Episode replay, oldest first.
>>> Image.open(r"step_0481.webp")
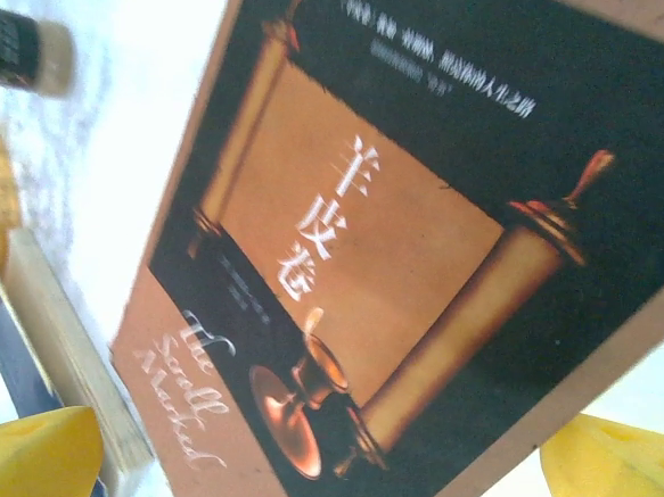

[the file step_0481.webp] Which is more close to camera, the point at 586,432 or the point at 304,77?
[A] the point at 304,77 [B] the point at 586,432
[B] the point at 586,432
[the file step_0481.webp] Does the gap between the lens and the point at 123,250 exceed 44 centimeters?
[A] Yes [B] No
[B] No
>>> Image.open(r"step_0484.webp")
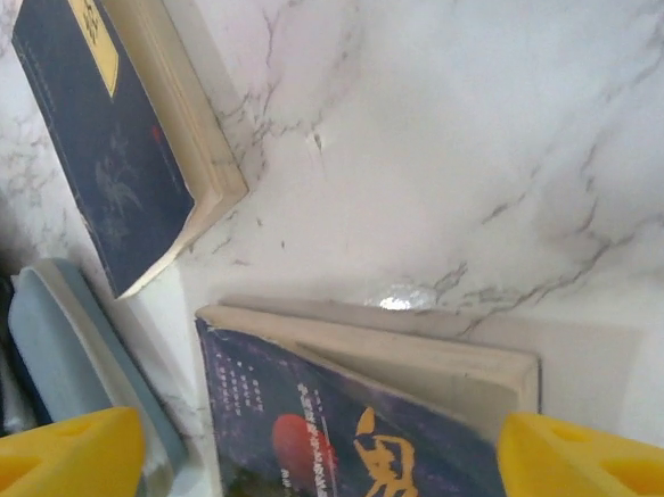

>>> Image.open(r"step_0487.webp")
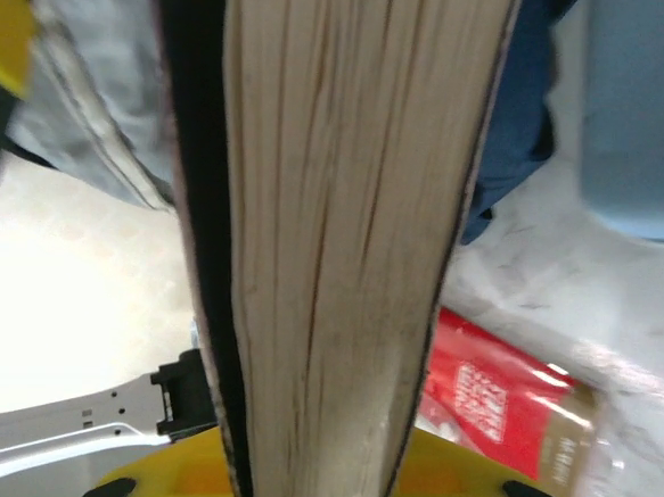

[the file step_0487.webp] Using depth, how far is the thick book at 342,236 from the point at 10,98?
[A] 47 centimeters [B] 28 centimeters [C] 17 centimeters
[C] 17 centimeters
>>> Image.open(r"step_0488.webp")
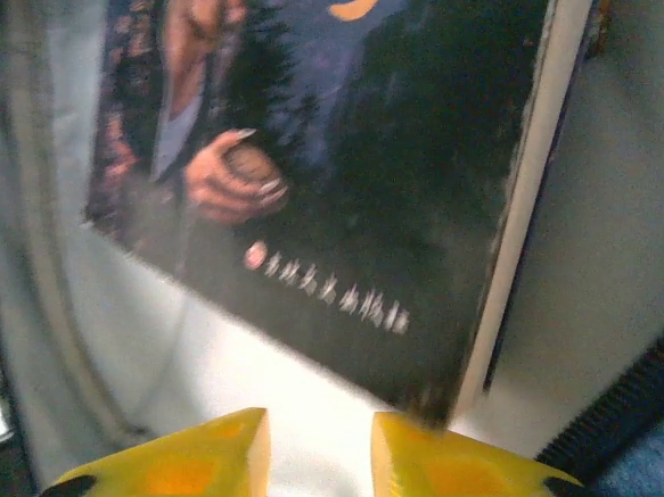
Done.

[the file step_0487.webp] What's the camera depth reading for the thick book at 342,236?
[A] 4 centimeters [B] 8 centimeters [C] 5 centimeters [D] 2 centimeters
[C] 5 centimeters
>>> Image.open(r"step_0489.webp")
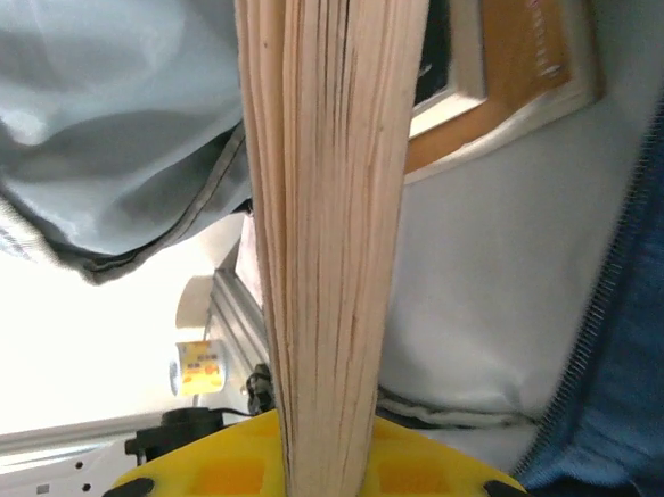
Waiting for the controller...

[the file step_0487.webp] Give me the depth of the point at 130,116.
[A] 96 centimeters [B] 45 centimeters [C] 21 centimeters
[C] 21 centimeters
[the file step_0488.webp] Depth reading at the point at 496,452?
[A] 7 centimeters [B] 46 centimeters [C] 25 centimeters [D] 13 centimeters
[A] 7 centimeters
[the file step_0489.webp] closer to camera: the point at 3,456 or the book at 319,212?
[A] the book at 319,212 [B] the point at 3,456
[A] the book at 319,212
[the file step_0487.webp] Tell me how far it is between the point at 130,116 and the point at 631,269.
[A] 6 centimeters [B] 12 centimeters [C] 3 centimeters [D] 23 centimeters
[D] 23 centimeters
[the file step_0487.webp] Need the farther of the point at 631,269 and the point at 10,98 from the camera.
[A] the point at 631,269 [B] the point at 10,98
[A] the point at 631,269
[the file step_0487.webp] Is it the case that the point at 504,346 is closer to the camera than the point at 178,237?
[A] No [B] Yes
[B] Yes
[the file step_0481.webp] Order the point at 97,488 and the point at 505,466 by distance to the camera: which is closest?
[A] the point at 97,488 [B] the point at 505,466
[B] the point at 505,466
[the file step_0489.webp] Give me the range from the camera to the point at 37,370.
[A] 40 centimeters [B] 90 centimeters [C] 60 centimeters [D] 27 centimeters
[C] 60 centimeters
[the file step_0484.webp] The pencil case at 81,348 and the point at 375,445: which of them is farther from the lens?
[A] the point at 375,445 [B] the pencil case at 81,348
[B] the pencil case at 81,348
